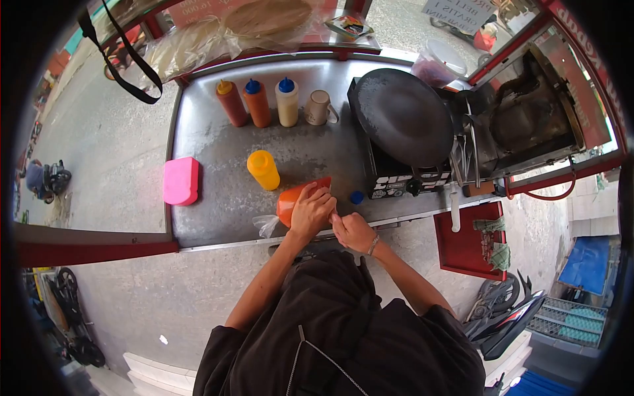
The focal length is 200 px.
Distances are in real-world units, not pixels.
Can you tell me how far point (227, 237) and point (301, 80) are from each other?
60.4 cm

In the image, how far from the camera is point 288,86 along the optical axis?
427 mm

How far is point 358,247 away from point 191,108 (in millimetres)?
737

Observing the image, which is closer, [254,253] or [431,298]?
[431,298]

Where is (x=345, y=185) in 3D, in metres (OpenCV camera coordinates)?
(0.064, -0.062, 0.611)

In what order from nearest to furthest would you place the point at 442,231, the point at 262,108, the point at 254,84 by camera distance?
the point at 254,84
the point at 262,108
the point at 442,231

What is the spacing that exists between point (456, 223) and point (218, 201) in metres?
0.796

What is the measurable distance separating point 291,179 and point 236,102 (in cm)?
28.3

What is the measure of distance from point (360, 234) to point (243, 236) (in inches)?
13.16

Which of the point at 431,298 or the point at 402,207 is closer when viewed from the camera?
the point at 431,298

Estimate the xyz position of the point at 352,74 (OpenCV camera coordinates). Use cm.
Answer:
(11.8, -55.1, 71.5)

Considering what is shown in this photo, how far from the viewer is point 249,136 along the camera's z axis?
1.923ft

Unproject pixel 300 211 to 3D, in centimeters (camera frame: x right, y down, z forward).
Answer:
(-5.6, 1.4, 46.5)

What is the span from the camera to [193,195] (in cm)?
52.2

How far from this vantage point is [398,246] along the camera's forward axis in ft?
5.163

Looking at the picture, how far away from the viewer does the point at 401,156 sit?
48.6cm

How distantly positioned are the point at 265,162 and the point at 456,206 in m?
0.638

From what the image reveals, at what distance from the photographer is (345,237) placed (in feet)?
1.436

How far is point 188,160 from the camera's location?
50.2cm

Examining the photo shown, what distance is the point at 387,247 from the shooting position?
0.414 metres

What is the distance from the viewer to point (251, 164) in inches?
16.01

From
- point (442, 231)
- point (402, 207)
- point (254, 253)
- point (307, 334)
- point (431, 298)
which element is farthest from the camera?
point (254, 253)

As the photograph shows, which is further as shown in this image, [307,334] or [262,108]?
[262,108]
